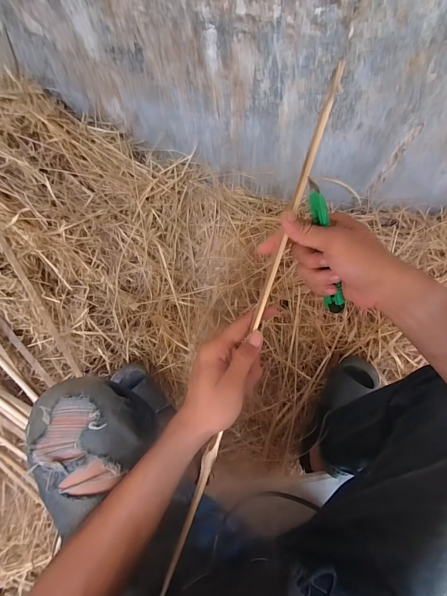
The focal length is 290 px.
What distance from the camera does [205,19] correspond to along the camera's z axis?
1.744 ft

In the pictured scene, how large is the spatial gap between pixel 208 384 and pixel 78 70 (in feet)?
2.480

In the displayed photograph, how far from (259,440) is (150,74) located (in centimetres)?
86.1

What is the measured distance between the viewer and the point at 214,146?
788mm

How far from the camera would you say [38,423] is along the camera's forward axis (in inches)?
13.35

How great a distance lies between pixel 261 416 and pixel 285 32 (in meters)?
0.787

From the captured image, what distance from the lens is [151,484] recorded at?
297 mm

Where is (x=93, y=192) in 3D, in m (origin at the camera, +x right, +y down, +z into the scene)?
(-0.303, -0.248, 0.756)

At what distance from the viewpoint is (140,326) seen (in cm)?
82.9

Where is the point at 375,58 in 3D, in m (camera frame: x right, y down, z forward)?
(0.264, -0.407, 0.504)

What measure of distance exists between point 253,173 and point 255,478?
81.8 cm

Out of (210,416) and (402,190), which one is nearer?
(210,416)

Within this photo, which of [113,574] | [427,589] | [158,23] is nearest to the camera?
[113,574]

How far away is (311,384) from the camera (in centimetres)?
74.6

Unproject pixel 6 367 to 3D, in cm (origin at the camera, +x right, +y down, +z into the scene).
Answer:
(-43.9, 14.7, 64.3)

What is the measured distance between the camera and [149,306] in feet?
2.729

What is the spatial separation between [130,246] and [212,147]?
334 millimetres

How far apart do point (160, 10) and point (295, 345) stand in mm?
706

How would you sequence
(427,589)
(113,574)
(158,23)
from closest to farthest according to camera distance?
1. (113,574)
2. (427,589)
3. (158,23)

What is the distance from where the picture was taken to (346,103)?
587 millimetres

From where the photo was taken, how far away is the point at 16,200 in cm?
63.6

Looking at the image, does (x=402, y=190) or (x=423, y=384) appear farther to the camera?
(x=402, y=190)

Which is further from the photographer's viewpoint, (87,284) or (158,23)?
(87,284)
